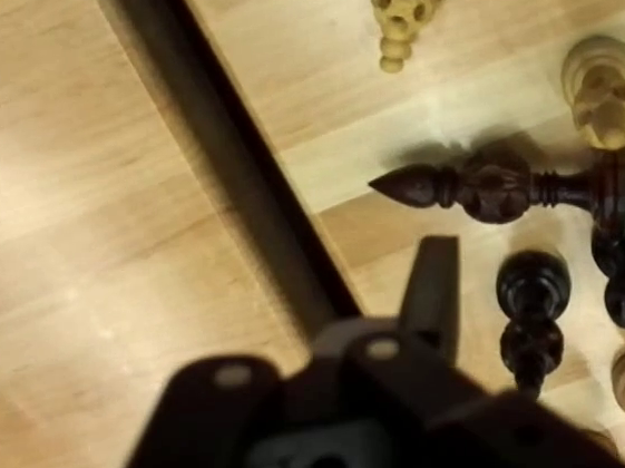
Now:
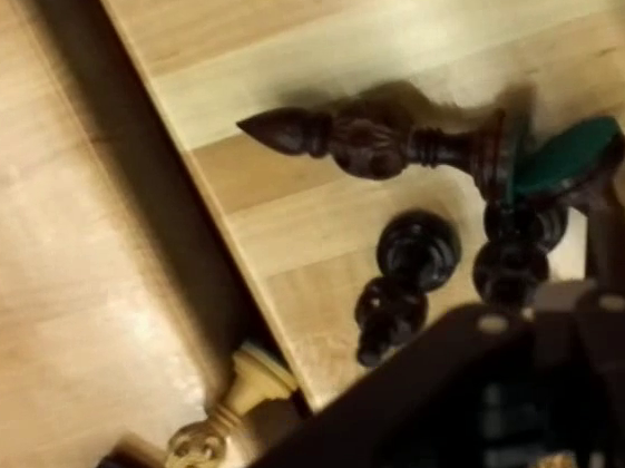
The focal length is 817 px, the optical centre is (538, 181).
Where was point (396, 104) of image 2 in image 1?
[510, 152]
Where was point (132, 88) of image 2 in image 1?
[249, 160]
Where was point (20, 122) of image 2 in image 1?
[158, 198]
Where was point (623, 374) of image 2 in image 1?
on the gripper
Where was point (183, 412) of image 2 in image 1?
hidden
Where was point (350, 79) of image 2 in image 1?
[466, 137]
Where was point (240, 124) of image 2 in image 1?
[371, 183]
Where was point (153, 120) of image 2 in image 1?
[269, 185]
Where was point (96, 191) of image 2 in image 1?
[229, 255]
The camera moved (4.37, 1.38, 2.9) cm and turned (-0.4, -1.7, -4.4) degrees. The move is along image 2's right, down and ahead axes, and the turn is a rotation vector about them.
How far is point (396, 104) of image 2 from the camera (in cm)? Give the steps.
Match in image 1: (510, 152)
Lens distortion: small
With the camera's turn undone = (510, 152) rotated by (0.4, 1.7, 4.4) degrees = (537, 145)
Parallax in x = 537 - 396 = 141 px
Pixels from centre = 537 - 538 = -1 px
Depth = (focal length * move right - pixels from centre * move ahead) / parallax = (817 * 4.37 - (-1) * 2.9) / 141 = (3570.29 - (-2.9)) / 141 = 3573.19 / 141 = 25.3 cm
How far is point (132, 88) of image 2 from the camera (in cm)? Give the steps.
Match in image 1: (249, 160)
Lens distortion: small
With the camera's turn undone = (249, 160) rotated by (0.4, 1.7, 4.4) degrees = (279, 134)
Parallax in x = 279 - 132 = 147 px
Pixels from centre = 279 - 538 = -259 px
Depth = (focal length * move right - pixels from centre * move ahead) / parallax = (817 * 4.37 - (-259) * 2.9) / 147 = (3570.29 - (-751.1)) / 147 = 4321.39 / 147 = 29.4 cm
